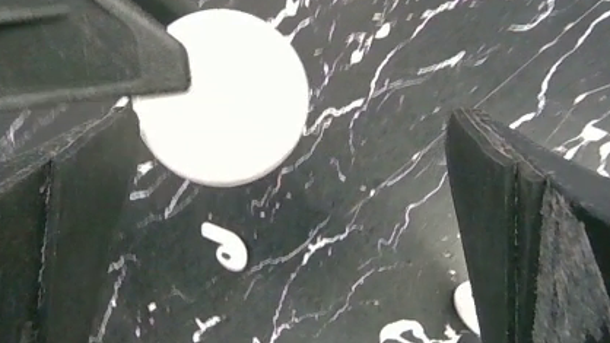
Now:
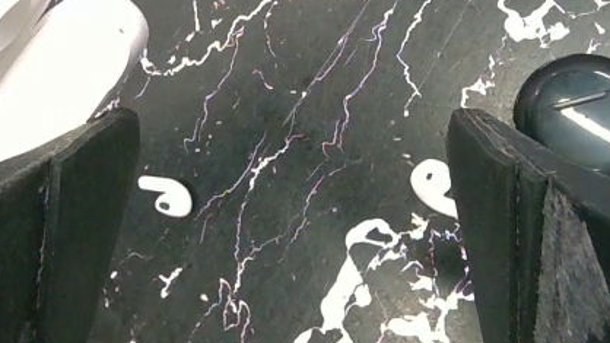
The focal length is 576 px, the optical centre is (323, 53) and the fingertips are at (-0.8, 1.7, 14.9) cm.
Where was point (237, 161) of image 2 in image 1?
[297, 234]
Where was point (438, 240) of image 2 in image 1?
out of view
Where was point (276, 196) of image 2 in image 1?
[325, 276]
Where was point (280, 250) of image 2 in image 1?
[318, 326]
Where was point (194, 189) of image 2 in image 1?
[251, 248]
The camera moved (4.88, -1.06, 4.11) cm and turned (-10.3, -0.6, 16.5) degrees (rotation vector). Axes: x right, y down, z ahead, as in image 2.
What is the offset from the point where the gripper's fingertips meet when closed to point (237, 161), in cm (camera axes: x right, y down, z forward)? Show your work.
Same point in image 1: (297, 234)
Lens distortion: small
With the camera's turn undone = (297, 234) rotated by (10.3, 0.6, -16.5) degrees = (340, 126)
Shift in x = 340 - 237 = 103 px
Pixels from centre = 340 - 323 = 17 px
Depth = (focal length * move right - pixels from centre * move ahead) / shift = (576 * 4.88 - 17 * 4.11) / 103 = (2810.88 - 69.87) / 103 = 2741.01 / 103 = 26.6 cm
Right of the camera = (x - centre x) * depth / focal length = (237 - 323) * 26.6 / 576 = -4.0 cm
Down from the camera = (y - centre y) * depth / focal length = (161 - 53) * 26.6 / 576 = 5.0 cm
From the fingertips = (right, down, depth) - fingertips = (-4.0, 5.0, 26.6) - (-0.8, 1.7, 14.9) = (-3.2, 3.3, 11.7) cm
Between the fingers? no
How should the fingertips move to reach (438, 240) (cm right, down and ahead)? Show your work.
Same point in image 1: out of view, so can't triangulate
Depth by eye ~ 22.8 cm
Right of the camera = (x - centre x) * depth / focal length = (438 - 323) * 22.8 / 576 = 4.6 cm
Down from the camera = (y - centre y) * depth / focal length = (240 - 53) * 22.8 / 576 = 7.4 cm
From the fingertips = (right, down, depth) - fingertips = (4.6, 7.4, 22.8) - (-0.8, 1.7, 14.9) = (5.4, 5.7, 7.9) cm
Between the fingers? no
